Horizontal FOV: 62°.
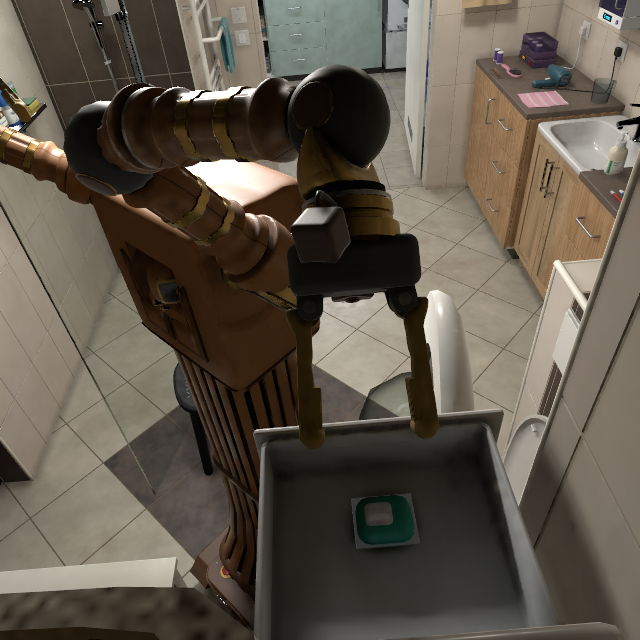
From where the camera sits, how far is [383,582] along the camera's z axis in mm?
354

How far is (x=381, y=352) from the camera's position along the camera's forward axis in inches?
105.91

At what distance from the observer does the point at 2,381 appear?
2125mm

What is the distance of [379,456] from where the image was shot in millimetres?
413

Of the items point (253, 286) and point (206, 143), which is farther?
point (253, 286)

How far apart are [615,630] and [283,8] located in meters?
6.172

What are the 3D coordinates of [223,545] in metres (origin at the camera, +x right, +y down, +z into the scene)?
(-0.321, 0.751, 1.764)

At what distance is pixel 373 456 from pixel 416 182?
3.820 metres

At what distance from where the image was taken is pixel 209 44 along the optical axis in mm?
3184

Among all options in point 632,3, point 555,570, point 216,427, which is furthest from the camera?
point 632,3

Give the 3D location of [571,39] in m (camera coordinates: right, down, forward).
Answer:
(1.458, -1.626, 3.072)

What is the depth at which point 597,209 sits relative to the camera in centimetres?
204.5

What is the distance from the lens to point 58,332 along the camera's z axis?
8.529 feet

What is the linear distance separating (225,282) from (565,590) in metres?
0.601

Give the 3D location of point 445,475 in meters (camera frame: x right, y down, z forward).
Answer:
(0.097, 0.120, 0.410)

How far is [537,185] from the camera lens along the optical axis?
271.7 cm

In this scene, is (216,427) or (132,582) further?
(132,582)

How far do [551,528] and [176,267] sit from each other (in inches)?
24.66

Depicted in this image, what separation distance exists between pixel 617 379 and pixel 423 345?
0.151 metres

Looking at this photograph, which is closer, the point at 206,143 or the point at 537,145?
the point at 206,143

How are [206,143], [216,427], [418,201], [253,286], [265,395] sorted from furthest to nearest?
[418,201] > [216,427] > [265,395] > [253,286] > [206,143]

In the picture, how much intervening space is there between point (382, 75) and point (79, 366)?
4.713 metres

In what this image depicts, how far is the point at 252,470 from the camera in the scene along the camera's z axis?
1283 mm
